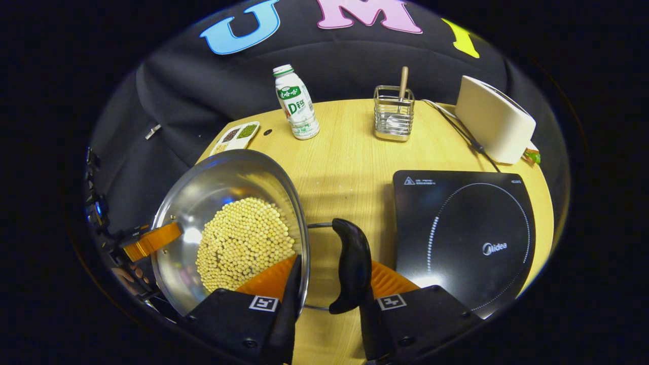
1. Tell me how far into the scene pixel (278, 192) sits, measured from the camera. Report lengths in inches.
about 6.9 in
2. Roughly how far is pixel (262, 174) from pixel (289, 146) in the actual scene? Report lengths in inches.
about 8.6 in
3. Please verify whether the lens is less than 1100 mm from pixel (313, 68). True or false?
true
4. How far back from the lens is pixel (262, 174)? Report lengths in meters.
about 0.176 m
